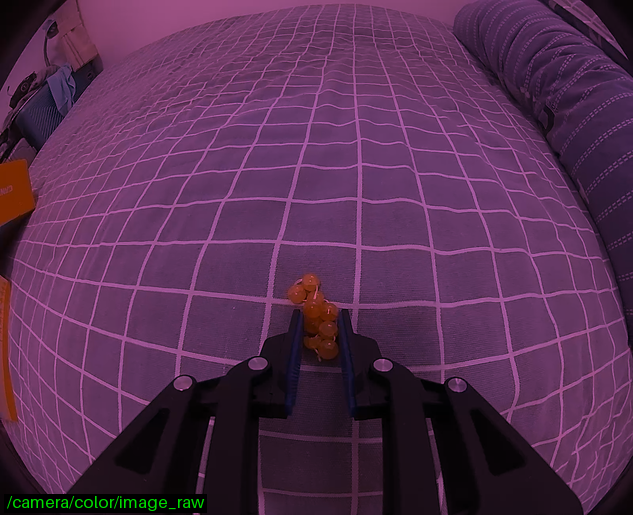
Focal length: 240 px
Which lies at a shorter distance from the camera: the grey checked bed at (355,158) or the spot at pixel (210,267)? the spot at pixel (210,267)
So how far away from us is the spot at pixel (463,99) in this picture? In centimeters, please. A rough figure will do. ~26 cm
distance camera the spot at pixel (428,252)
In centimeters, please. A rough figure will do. ~14 cm
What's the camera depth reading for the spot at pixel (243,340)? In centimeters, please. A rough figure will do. ~12 cm
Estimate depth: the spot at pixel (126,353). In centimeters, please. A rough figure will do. ~11 cm
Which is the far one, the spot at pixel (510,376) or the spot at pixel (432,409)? the spot at pixel (510,376)
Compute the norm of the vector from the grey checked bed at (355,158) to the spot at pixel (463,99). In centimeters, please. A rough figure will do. ~26 cm
